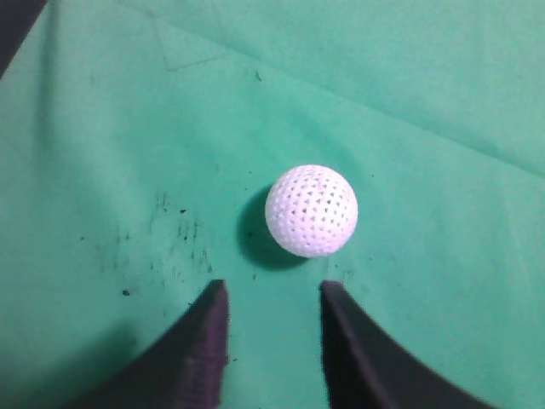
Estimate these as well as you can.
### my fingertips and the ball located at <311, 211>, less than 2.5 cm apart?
No.

